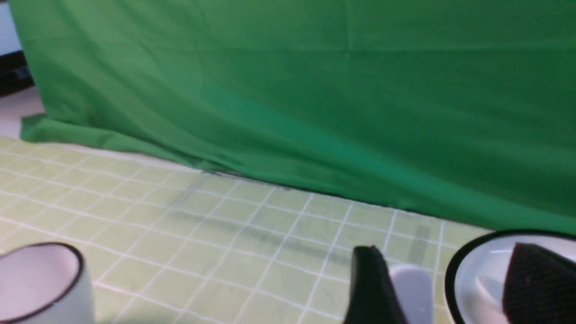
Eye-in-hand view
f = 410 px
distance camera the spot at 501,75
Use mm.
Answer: I'd say 359 millimetres.
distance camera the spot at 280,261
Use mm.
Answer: I'd say 388 millimetres.
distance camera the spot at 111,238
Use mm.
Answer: I'd say 426 millimetres.
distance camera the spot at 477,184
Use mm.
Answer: I'd say 414 millimetres.
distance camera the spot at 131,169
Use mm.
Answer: I'd say 545 millimetres.
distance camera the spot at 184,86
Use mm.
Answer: I'd say 514 millimetres.
